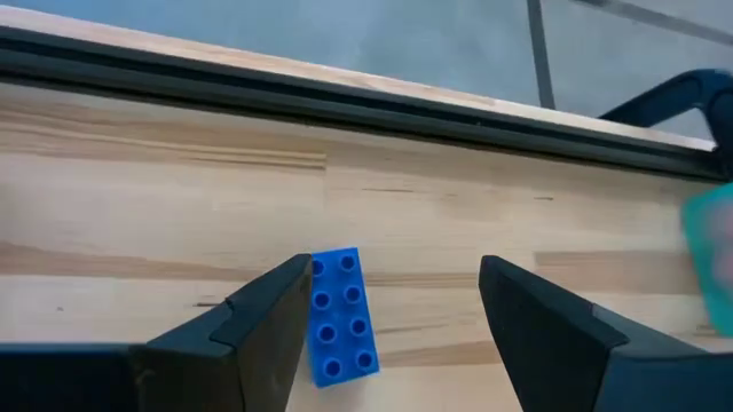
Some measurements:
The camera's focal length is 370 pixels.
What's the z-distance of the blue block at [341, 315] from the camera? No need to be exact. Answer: Estimated at 0.19 metres.
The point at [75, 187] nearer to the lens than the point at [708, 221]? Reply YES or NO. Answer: YES
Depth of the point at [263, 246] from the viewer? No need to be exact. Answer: Looks like 0.20 metres.
